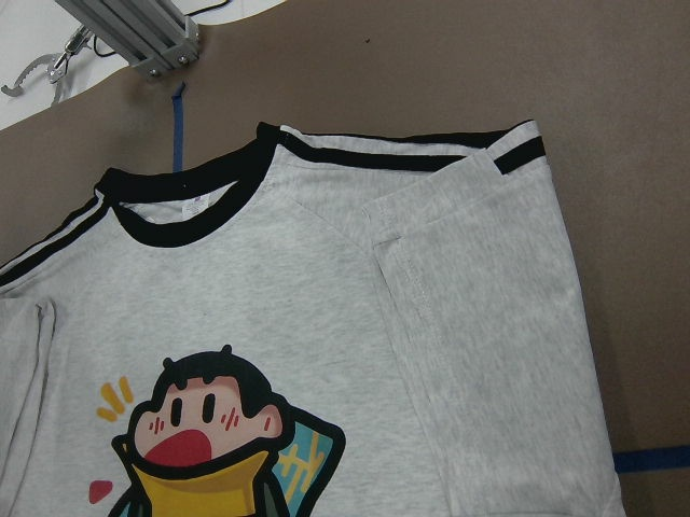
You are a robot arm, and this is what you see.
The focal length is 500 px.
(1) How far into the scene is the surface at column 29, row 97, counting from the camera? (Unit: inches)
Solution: 29.7 in
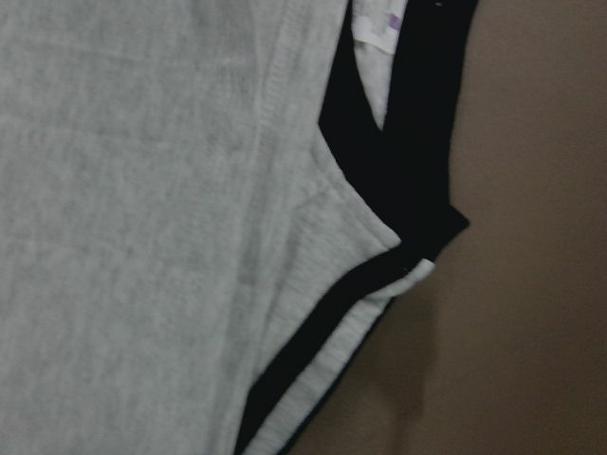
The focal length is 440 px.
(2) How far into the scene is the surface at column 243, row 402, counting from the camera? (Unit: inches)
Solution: 6.0 in
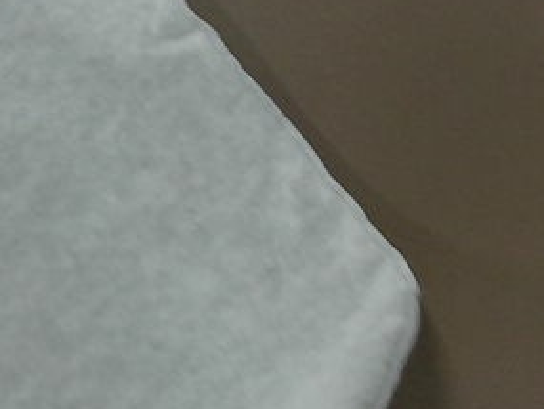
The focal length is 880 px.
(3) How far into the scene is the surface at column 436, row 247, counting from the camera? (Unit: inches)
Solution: 12.2 in
